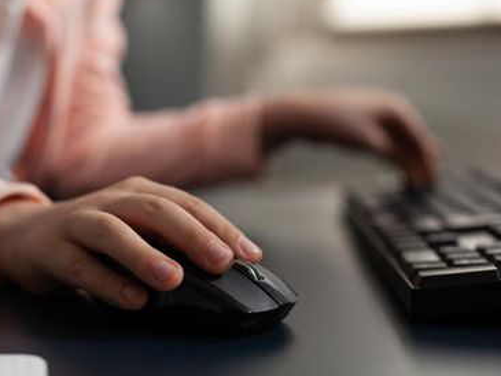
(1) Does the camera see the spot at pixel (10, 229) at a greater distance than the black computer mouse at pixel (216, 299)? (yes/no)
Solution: Yes.
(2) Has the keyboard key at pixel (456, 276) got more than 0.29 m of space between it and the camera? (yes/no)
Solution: Yes.
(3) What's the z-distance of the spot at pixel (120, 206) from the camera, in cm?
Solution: Estimated at 59.5 cm.
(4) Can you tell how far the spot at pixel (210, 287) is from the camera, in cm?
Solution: 55.6 cm or so.
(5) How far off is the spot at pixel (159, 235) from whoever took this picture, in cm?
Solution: Close to 58.6 cm.
